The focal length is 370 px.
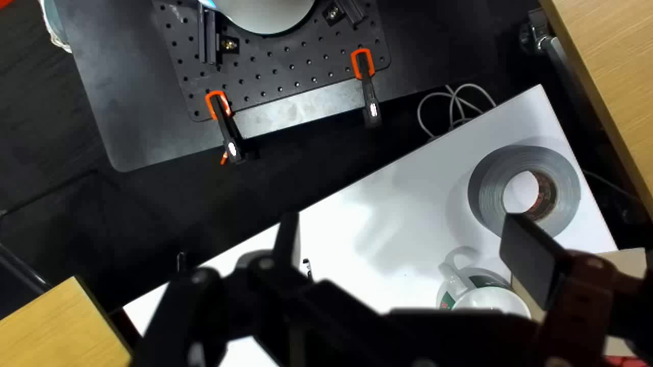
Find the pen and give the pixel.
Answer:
(308, 266)

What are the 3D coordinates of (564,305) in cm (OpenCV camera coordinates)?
(5.6, 2.9, 8.9)

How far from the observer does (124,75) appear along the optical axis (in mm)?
570

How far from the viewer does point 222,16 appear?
0.56 m

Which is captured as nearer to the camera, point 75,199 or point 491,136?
point 491,136

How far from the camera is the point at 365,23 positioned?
0.56 metres

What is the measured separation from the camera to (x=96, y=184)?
134.3 cm

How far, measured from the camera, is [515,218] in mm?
149

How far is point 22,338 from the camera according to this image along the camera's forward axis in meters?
0.61

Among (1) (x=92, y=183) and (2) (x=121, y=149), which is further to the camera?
(1) (x=92, y=183)

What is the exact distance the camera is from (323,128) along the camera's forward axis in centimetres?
132.2

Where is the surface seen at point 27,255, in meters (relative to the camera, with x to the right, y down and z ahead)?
(-1.110, 0.257, 1.375)

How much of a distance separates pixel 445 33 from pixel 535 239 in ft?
1.65

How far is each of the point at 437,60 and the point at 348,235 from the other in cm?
30.4

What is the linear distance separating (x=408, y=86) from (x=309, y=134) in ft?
2.55

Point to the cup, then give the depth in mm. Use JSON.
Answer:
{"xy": [492, 300], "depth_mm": 538}

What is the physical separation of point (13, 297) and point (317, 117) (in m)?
1.41

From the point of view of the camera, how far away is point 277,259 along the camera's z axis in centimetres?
11.9

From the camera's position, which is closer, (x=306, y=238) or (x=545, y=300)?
(x=545, y=300)
